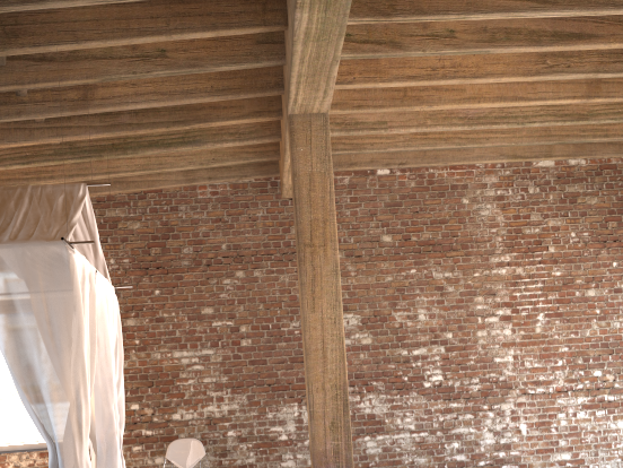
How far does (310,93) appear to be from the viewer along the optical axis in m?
6.89

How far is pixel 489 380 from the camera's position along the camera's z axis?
960 centimetres

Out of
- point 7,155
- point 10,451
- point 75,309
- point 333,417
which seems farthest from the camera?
point 10,451

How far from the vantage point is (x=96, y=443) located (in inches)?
294

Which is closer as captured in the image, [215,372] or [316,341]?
[316,341]

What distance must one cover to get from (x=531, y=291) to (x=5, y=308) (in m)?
5.48

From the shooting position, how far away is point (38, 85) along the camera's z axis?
6.88 m

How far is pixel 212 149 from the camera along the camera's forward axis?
9.26m

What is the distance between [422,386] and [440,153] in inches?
90.5

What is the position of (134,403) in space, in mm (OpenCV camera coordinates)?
(-1672, 1597, 9408)

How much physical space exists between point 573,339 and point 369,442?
2.28 meters

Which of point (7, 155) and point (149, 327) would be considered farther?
point (149, 327)

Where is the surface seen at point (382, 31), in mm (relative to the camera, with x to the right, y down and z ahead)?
(481, -1368, 7060)

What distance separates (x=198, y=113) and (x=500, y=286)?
354 cm

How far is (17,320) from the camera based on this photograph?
20.0 ft

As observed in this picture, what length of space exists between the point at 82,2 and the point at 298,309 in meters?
4.49

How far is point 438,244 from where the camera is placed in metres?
9.85

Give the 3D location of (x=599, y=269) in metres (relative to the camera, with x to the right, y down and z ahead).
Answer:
(2.88, 0.35, 9.88)

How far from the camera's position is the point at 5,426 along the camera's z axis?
9.39 m

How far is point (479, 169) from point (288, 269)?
2148 mm

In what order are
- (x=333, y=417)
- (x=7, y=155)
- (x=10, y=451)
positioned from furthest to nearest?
(x=10, y=451), (x=7, y=155), (x=333, y=417)

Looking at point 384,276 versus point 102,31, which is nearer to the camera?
point 102,31

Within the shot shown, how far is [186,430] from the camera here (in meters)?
9.37
